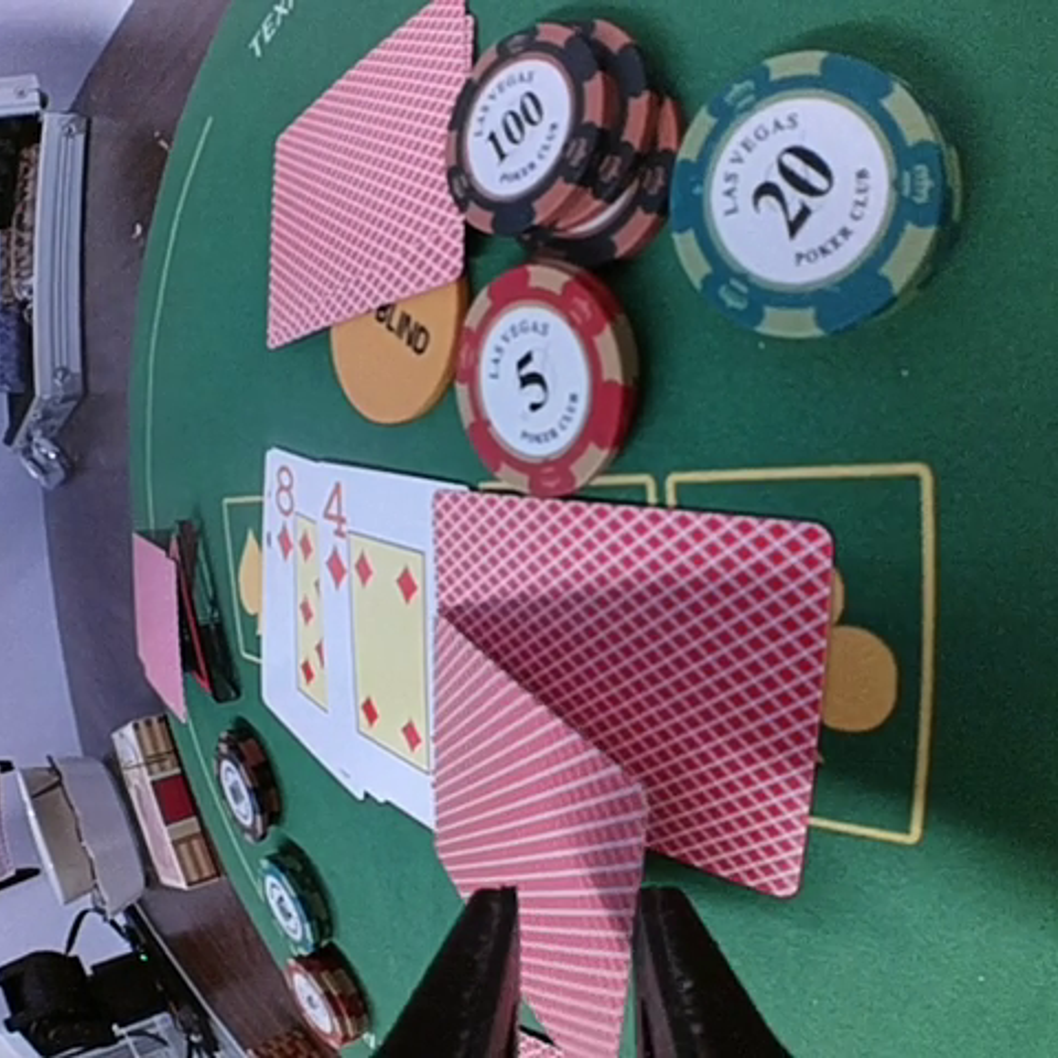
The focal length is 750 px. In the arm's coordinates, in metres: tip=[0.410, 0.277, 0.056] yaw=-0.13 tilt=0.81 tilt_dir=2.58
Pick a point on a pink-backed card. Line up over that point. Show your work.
Pink-backed card: at (668, 629)
Spot straight below the gripper: (722, 827)
Offset right in the picture ≈ -0.010 m
Offset up in the picture ≈ 0.033 m
Picture right, in the arm's axes = (cos(yaw), sin(yaw)) = (cos(-0.13), sin(-0.13)) = (0.992, -0.130)
Picture up, in the arm's axes = (-sin(yaw), cos(yaw)) = (0.130, 0.992)
Move = offset right × picture right + offset up × picture up = -0.010 × (0.992, -0.130) + 0.033 × (0.130, 0.992) = (-0.006, 0.034) m
Goal = tip + move = (0.410, 0.277) + (-0.006, 0.034) = (0.404, 0.311) m
Distance to move = √((-0.006)² + 0.034²) = 0.035 m
Lined up to begin with (within 0.02 m)? 0.035 ≥ 0.02, so no
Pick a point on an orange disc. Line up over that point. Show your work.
Orange disc: at (393, 353)
Spot straight below the gripper: (722, 827)
Offset right in the picture ≈ -0.079 m
Offset up in the picture ≈ 0.085 m
Picture right, in the arm's axes = (cos(yaw), sin(yaw)) = (cos(-0.13), sin(-0.13)) = (0.992, -0.130)
Picture up, in the arm's axes = (-sin(yaw), cos(yaw)) = (0.130, 0.992)
Move = offset right × picture right + offset up × picture up = -0.079 × (0.992, -0.130) + 0.085 × (0.130, 0.992) = (-0.067, 0.095) m
Goal = tip + move = (0.410, 0.277) + (-0.067, 0.095) = (0.343, 0.372) m
Distance to move = √((-0.067)² + 0.095²) = 0.116 m
Lined up to begin with (within 0.02 m)? 0.116 ≥ 0.02, so no
